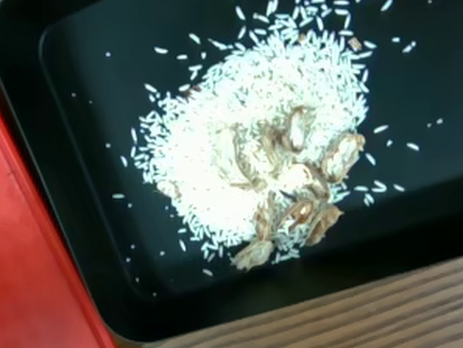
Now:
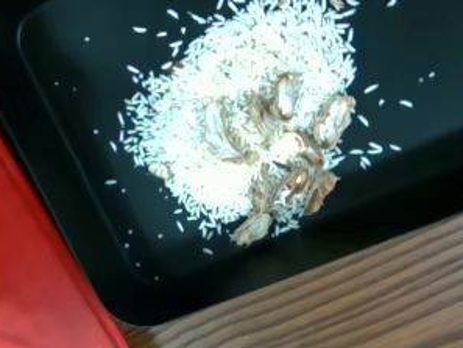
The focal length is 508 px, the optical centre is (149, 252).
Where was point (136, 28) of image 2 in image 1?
[157, 49]
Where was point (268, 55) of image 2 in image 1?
[285, 87]
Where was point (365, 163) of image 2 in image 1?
[369, 200]
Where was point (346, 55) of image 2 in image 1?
[360, 95]
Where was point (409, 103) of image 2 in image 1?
[415, 147]
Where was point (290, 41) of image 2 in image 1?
[307, 76]
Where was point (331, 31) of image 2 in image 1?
[346, 71]
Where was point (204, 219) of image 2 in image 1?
[207, 240]
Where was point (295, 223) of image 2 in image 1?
[295, 253]
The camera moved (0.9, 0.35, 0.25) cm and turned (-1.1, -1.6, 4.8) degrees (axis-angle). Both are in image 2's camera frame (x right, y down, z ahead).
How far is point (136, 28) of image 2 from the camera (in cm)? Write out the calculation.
Match in image 1: (157, 49)
Lens distortion: small
Without the rotation = (157, 49) rotated by (1.1, 1.6, -4.8) degrees = (154, 37)
Disparity in x = 154 − 136 = 18 px
Pixels from centre = 154 − 149 = 5 px
Depth = (focal length × move right − pixels from centre × move ahead) / disparity = (508 × 0.9 − 5 × 0.25) / 18 = (457.2 − 1.25) / 18 = 455.95 / 18 = 25.3 cm
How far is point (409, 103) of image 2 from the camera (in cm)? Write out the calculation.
Match in image 1: (415, 147)
Lens distortion: small
Without the rotation = (415, 147) rotated by (1.1, 1.6, -4.8) degrees = (424, 112)
Disparity in x = 424 − 409 = 15 px
Pixels from centre = 424 − 149 = 275 px
Depth = (focal length × move right − pixels from centre × move ahead) / disparity = (508 × 0.9 − 275 × 0.25) / 15 = (457.2 − 68.75) / 15 = 388.45 / 15 = 25.9 cm
